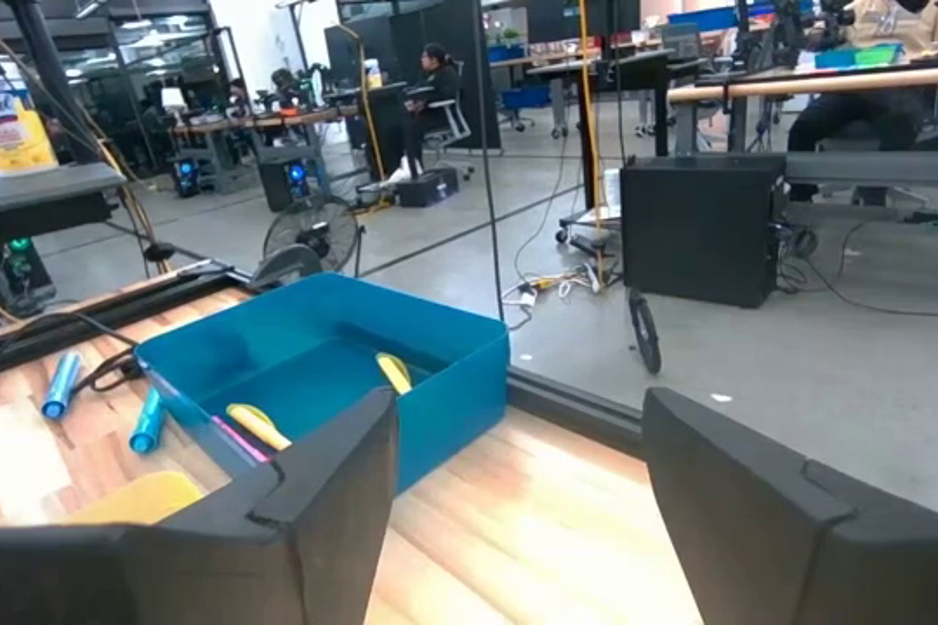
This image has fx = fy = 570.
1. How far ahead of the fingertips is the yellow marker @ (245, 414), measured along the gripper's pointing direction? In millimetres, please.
Around 279 millimetres forward.
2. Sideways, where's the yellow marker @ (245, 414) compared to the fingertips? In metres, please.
0.182 metres to the left or so.
